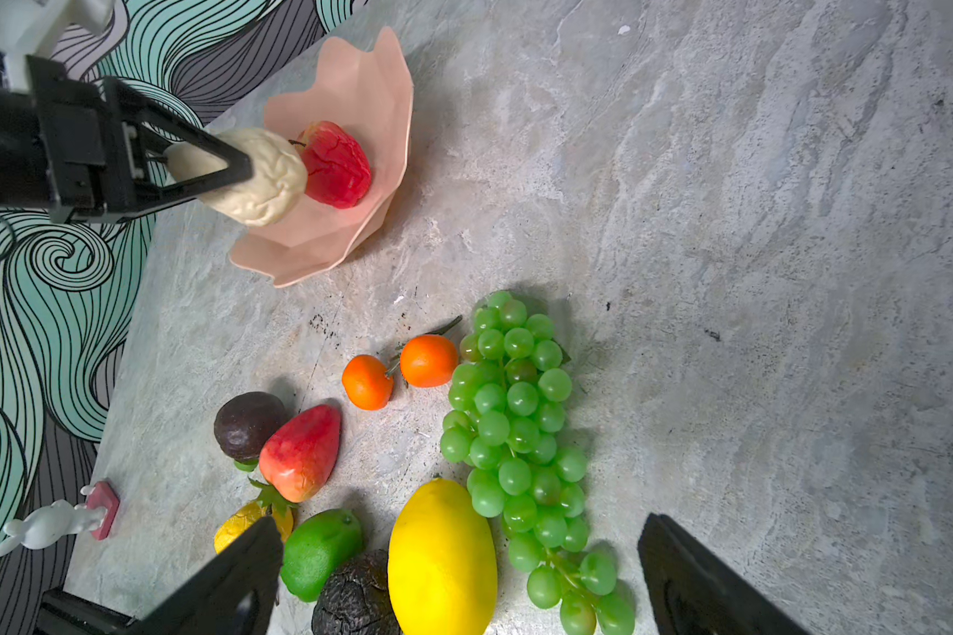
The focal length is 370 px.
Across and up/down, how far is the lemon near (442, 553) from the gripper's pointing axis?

To center the lemon near (442, 553) on the tool axis, the gripper moves 0.8 cm to the left and 10.8 cm down.

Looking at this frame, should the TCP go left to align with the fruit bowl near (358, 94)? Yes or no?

yes

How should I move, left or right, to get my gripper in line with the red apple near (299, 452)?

From what I can see, left.

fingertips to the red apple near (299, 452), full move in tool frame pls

You'd move 12.4 cm to the left, 13.0 cm down and 16.0 cm forward.

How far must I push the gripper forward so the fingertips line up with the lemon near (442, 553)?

Still 6.7 cm.

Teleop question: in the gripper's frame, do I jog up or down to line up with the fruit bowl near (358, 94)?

Go up.

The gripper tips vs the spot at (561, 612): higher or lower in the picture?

In the picture, the gripper tips appear higher than the spot at (561, 612).

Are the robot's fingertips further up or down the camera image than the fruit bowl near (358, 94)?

The robot's fingertips are further down in the camera image.

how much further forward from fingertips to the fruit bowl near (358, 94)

Roughly 39.5 cm.

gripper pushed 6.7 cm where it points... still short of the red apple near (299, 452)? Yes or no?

yes

